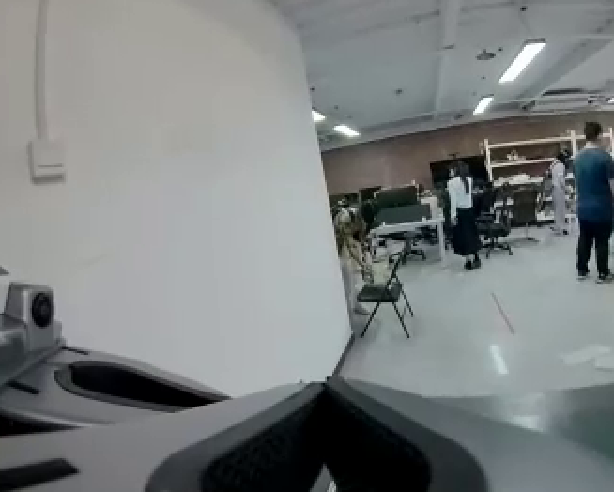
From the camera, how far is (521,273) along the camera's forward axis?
3.118 m

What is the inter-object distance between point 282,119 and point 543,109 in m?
5.193

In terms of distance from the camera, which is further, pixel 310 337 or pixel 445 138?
pixel 445 138

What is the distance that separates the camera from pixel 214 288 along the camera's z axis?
1.086 meters

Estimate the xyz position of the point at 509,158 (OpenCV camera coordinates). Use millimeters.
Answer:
(3668, -1602, 4294)

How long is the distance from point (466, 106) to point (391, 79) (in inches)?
79.70

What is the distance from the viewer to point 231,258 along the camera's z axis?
3.920 feet

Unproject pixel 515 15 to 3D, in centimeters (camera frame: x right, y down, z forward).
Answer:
(197.3, -225.4, 185.5)

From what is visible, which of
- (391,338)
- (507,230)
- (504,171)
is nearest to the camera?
(391,338)

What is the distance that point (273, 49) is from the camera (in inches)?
66.42

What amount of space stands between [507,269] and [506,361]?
2.131m

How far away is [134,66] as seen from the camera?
786 mm

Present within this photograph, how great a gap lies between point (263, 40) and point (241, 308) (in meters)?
1.627

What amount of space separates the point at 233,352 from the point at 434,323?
2.141 m

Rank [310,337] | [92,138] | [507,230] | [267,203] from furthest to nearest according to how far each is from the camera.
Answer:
[507,230], [310,337], [267,203], [92,138]

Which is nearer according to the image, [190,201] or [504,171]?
[190,201]

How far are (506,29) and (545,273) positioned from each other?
2937mm

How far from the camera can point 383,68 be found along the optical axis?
312.4 centimetres

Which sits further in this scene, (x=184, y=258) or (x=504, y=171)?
(x=504, y=171)

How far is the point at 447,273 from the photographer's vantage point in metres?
3.795

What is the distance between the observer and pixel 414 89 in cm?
382.6

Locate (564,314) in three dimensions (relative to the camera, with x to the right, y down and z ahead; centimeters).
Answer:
(236.8, 65.3, 199.5)

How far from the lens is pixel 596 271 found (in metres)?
2.480
